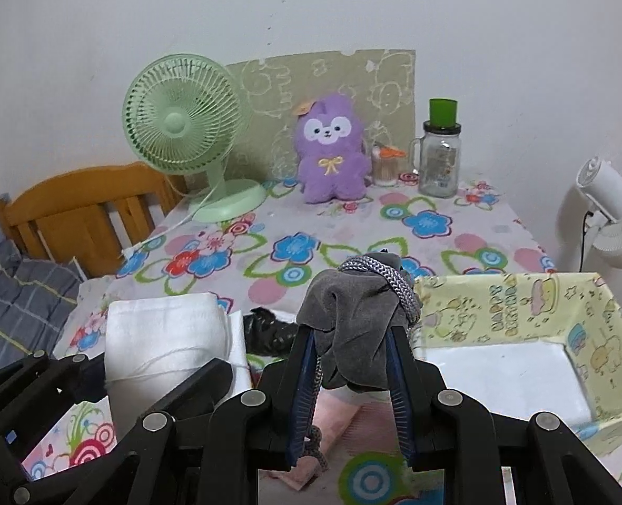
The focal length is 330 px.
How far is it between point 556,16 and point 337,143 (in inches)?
24.33

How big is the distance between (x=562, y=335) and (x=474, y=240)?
230mm

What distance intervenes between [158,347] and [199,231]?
49.7cm

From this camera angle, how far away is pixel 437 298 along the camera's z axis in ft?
0.86

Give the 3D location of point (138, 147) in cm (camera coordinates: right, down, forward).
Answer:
(-31.5, -18.7, 50.4)

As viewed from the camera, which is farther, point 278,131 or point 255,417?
point 278,131

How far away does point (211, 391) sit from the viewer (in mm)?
121

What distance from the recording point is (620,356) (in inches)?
6.53

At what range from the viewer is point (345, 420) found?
25.6cm

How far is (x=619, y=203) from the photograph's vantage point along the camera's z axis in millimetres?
479

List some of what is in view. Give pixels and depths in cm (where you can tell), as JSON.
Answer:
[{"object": "grey cord", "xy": [395, 284]}, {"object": "grey cloth", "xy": [353, 331], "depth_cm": 10.8}]

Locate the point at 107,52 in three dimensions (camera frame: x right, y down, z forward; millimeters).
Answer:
(-534, -497, 585)

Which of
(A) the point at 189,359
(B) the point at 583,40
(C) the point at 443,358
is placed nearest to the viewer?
(A) the point at 189,359

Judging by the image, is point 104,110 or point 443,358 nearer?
point 443,358

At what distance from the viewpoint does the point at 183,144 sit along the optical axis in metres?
0.49

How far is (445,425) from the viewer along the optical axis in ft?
0.22

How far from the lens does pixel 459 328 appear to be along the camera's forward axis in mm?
273

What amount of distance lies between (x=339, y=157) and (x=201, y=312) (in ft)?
1.65
